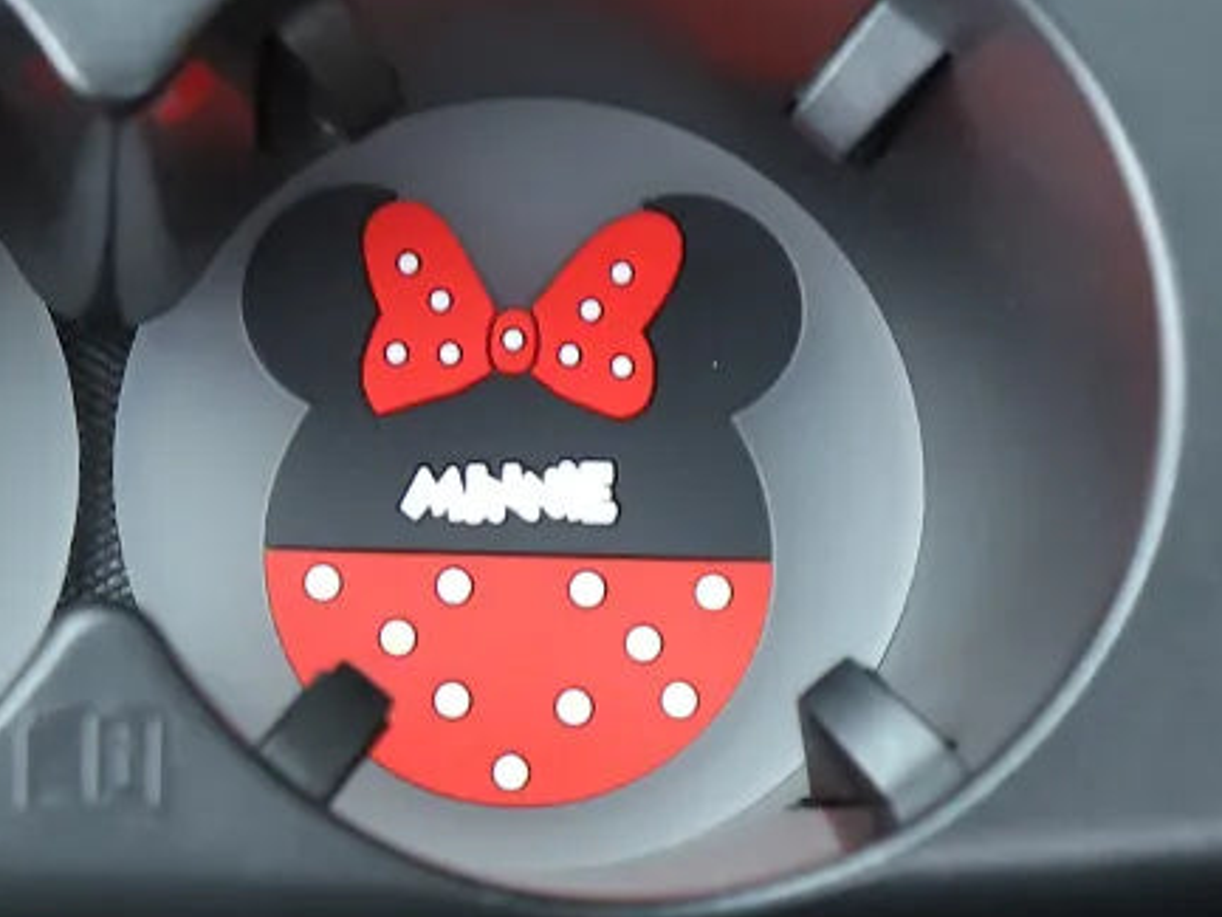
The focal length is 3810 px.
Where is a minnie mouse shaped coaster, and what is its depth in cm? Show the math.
Position in the image: (529, 478)
Edges: (167, 314), (884, 641)
Span in pixels = √((884 − 167)² + (641 − 314)²) = 788 px
True span ≈ 6.3 cm
Depth = focal length × true span ÷ span in pixels = 3810 × 6.3 ÷ 788 = 30.5 cm
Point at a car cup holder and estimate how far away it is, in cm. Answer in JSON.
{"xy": [642, 371], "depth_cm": 30.8}
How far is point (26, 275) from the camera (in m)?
0.308
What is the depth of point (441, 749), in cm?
30.0
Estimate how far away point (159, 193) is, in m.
0.294
